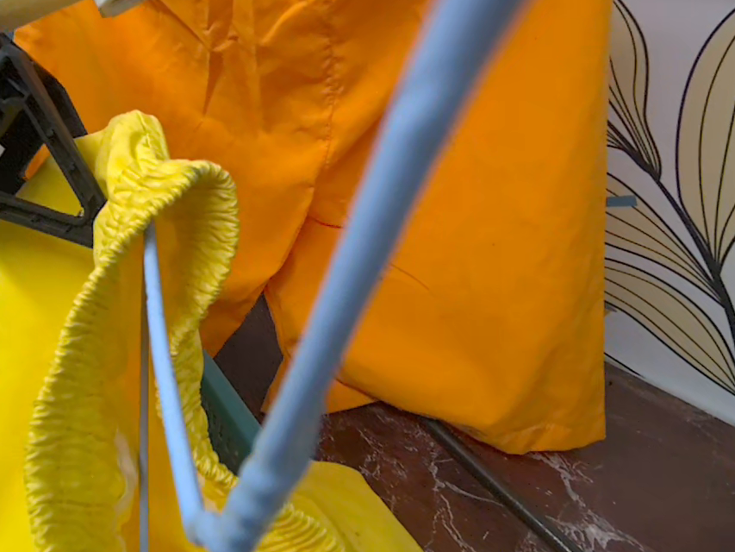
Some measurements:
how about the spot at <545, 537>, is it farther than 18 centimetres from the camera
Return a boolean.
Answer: true
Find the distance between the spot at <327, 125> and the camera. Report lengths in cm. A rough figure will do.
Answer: 46
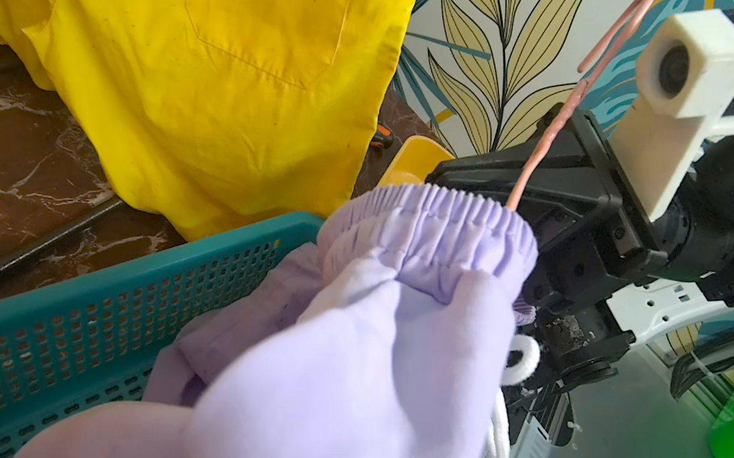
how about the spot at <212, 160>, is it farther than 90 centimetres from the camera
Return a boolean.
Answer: false
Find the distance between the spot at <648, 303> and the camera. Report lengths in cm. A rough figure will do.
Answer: 48
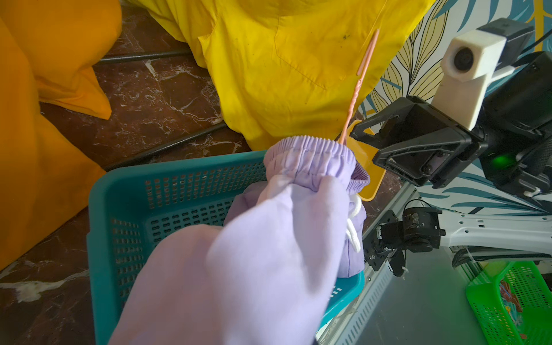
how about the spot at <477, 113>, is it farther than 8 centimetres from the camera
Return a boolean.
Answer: true
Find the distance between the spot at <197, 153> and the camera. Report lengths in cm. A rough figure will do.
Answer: 39
